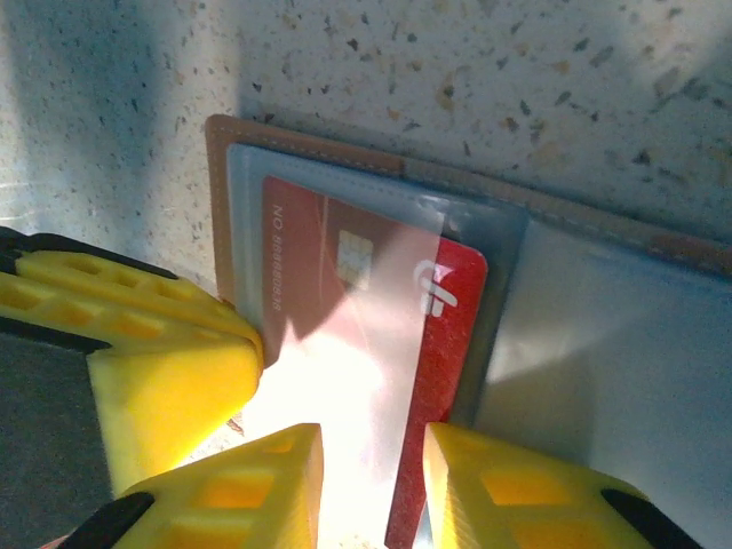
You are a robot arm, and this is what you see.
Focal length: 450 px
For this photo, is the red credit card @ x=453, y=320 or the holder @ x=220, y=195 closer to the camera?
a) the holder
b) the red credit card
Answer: b
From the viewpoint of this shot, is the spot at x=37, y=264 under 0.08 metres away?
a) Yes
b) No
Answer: b
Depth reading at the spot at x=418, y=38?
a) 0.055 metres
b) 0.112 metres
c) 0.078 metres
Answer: c
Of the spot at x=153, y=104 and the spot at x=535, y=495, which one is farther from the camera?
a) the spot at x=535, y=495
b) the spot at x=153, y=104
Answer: b
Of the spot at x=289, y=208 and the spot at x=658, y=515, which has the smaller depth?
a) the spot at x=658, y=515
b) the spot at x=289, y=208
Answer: a
